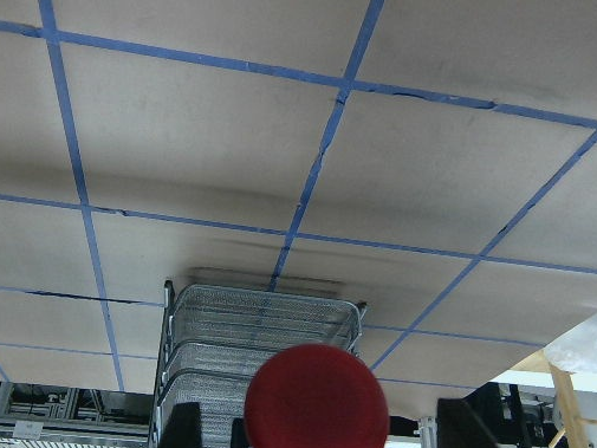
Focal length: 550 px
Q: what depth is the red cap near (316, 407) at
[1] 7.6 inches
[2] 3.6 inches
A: 1
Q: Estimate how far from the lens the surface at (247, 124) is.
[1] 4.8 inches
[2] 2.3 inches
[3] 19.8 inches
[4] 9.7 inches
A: 3
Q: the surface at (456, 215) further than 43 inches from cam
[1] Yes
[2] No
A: 2
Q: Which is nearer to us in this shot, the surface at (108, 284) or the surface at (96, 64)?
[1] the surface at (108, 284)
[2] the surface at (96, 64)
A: 2
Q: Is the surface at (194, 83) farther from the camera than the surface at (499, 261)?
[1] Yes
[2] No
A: 2
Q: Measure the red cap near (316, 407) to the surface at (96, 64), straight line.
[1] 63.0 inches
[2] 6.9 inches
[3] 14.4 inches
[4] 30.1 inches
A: 3
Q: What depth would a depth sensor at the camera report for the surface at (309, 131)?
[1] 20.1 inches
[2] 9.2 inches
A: 1
